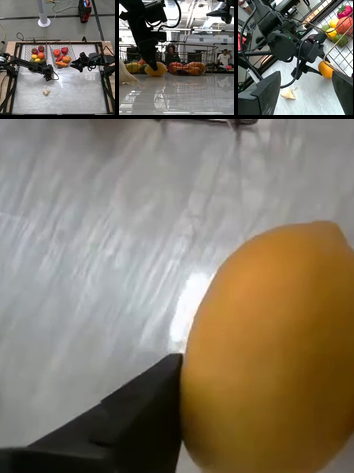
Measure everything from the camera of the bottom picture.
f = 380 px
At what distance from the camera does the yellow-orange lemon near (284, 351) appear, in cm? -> It's roughly 7.6cm from the lens.
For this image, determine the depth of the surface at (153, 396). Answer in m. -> It's about 0.079m away.
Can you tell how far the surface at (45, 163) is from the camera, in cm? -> Somewhere near 15.6cm.
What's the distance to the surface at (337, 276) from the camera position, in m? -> Depth: 0.079m.
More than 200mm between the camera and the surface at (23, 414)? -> nope
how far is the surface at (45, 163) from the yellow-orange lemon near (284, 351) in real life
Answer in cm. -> Around 12.3cm.
